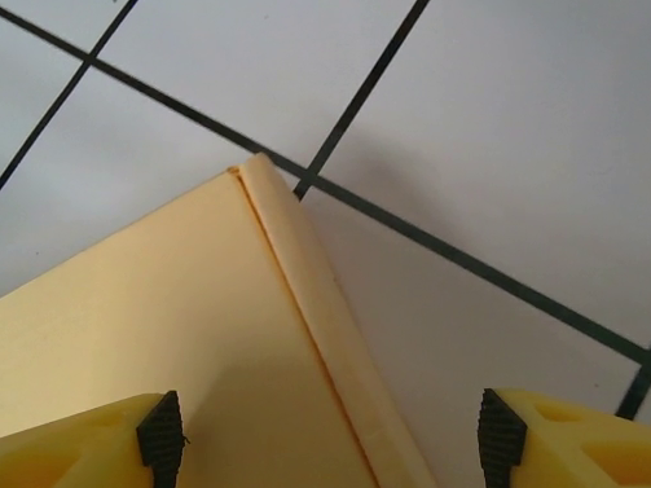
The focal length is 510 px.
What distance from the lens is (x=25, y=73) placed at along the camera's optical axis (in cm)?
18.9

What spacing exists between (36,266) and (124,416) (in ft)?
0.358

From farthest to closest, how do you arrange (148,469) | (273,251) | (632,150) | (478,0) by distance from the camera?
1. (478,0)
2. (632,150)
3. (273,251)
4. (148,469)

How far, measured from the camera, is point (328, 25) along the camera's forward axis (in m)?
0.165

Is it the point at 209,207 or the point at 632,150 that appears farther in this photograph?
the point at 632,150

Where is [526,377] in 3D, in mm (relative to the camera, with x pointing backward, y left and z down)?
(-126, -49, 33)

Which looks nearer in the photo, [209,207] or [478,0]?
[209,207]

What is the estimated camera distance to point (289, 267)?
0.337 feet

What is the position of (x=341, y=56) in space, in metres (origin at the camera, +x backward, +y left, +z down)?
(-0.160, -0.005, -0.060)

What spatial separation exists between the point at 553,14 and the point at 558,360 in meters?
0.099

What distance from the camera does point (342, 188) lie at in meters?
0.149

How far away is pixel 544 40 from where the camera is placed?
147mm

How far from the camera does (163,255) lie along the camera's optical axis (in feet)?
0.360

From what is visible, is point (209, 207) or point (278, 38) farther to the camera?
point (278, 38)

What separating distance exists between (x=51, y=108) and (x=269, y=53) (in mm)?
84

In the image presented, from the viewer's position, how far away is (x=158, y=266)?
0.109 m

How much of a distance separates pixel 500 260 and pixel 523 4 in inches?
3.12

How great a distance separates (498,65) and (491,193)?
0.040 metres

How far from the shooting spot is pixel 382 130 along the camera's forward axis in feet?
0.495

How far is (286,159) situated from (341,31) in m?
0.047

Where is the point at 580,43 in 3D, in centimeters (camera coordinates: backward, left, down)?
(-14.4, -7.3, -5.7)

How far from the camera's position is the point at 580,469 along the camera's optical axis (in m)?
0.063

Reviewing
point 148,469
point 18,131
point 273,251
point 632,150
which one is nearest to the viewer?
point 148,469
